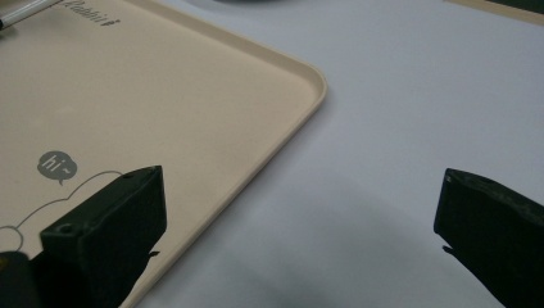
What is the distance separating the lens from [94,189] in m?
0.173

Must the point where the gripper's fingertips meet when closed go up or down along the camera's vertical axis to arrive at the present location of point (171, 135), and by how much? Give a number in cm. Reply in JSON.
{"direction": "up", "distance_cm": 2.0}

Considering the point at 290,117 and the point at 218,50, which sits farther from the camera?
the point at 218,50

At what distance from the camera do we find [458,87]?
0.785ft

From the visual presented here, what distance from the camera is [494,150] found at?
19.6 centimetres

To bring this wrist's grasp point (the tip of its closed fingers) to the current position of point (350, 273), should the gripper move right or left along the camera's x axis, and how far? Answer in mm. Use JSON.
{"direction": "right", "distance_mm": 33}

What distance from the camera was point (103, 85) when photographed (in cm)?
23.5

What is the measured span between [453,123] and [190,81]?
0.214 m

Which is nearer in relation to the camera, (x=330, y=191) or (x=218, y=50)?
(x=330, y=191)

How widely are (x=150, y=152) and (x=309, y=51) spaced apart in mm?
175

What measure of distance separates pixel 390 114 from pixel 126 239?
20.4 cm

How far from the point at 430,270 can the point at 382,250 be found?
0.025 m

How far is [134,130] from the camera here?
204mm

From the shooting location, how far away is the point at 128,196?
7.2 centimetres

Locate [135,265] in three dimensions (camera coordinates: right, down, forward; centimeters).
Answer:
(-3.7, 3.0, 7.5)

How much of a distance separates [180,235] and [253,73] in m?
0.150

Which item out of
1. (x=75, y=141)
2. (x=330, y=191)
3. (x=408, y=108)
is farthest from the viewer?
(x=408, y=108)

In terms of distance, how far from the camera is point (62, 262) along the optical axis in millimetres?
57

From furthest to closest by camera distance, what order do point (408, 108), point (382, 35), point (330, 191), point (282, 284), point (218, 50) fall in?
point (382, 35)
point (218, 50)
point (408, 108)
point (330, 191)
point (282, 284)

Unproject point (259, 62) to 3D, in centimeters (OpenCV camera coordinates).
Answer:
(-1.1, -8.4, 25.5)

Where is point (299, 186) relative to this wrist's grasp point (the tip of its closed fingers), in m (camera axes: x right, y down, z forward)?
(0.009, 0.015, 0.066)

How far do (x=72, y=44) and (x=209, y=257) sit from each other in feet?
0.865

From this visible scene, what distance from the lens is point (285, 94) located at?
0.228 m

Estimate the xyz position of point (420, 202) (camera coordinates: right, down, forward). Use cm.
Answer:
(9.2, 3.0, 17.1)

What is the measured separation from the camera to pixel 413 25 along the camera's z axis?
0.304m

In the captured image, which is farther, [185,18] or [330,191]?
[185,18]

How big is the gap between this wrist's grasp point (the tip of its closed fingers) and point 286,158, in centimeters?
8.0
